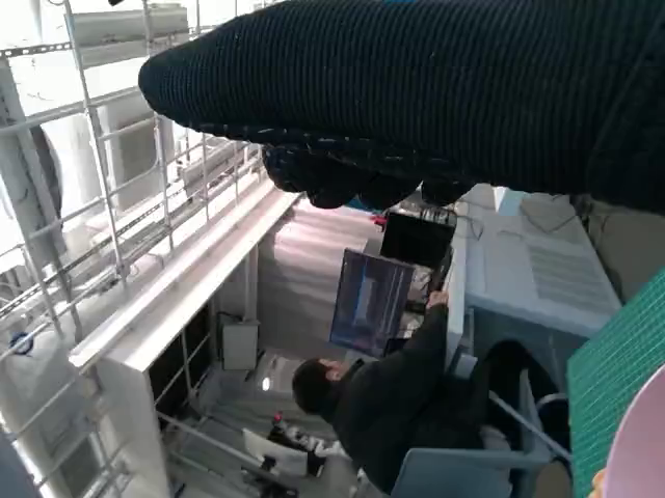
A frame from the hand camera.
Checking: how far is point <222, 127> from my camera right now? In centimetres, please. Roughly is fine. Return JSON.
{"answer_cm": 8}
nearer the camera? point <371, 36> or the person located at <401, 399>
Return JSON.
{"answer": "point <371, 36>"}
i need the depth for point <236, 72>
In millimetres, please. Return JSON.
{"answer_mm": 71}
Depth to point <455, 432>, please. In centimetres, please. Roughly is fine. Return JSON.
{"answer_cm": 114}
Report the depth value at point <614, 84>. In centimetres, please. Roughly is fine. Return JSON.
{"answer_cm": 5}
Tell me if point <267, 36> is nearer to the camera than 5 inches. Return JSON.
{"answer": true}
